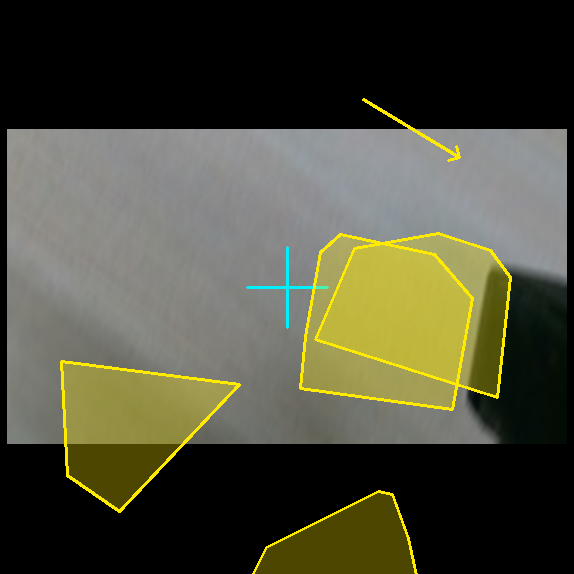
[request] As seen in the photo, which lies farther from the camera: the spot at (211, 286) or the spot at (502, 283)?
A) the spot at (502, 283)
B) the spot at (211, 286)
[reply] B
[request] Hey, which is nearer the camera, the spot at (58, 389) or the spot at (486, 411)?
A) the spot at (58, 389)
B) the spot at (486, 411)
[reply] B
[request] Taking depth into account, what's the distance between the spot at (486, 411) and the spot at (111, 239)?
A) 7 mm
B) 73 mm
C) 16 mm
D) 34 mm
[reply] B
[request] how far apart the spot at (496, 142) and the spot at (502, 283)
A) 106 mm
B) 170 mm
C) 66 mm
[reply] C
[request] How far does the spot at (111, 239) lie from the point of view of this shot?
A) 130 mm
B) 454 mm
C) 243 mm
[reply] A
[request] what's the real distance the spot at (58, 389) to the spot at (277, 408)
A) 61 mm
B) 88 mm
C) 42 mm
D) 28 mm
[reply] C
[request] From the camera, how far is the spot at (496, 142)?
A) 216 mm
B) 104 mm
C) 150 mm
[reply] C
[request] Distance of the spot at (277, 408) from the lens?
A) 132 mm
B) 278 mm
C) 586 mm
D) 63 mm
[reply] A
